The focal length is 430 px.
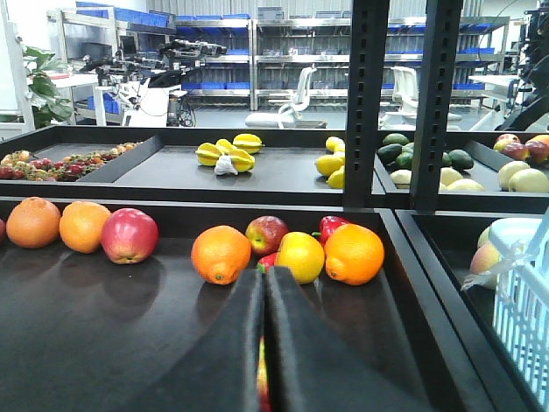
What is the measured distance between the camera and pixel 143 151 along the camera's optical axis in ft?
4.82

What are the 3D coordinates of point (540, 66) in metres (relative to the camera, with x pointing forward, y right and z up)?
(2.238, 1.360, 0.719)

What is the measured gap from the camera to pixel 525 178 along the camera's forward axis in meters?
1.03

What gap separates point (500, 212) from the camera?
2.687 ft

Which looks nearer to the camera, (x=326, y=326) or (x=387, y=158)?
(x=326, y=326)

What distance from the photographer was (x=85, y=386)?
0.49 m

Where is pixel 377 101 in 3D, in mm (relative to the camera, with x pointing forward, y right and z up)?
(802, 191, 195)

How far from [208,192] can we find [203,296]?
0.33 m

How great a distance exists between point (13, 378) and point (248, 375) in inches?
21.65

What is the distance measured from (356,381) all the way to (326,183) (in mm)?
1163

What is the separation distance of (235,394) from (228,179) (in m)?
1.19

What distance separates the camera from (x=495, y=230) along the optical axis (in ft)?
1.73

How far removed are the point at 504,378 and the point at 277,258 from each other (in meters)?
0.35

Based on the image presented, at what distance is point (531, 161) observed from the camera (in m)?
1.39

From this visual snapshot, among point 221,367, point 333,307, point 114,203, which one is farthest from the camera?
point 114,203

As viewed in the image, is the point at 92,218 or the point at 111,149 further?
the point at 111,149

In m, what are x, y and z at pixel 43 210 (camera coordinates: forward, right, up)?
(0.805, -0.431, -0.008)

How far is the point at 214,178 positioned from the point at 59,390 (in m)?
0.83

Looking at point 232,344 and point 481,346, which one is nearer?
point 232,344

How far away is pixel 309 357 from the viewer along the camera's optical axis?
7.6 cm

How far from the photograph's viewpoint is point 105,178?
47.10 inches

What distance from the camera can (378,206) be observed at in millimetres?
929

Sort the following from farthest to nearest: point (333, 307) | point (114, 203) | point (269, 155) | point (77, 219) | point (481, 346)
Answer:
1. point (269, 155)
2. point (114, 203)
3. point (77, 219)
4. point (333, 307)
5. point (481, 346)
